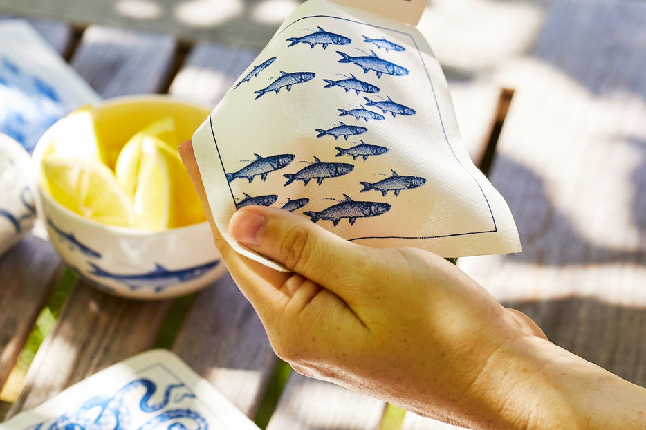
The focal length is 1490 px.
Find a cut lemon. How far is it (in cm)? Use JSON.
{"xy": [88, 190], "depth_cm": 67.4}
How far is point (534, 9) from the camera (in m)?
0.90
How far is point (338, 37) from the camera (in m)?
0.63
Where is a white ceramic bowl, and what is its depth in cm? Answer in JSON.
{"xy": [132, 247], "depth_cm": 65.4}
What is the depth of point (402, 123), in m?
0.61
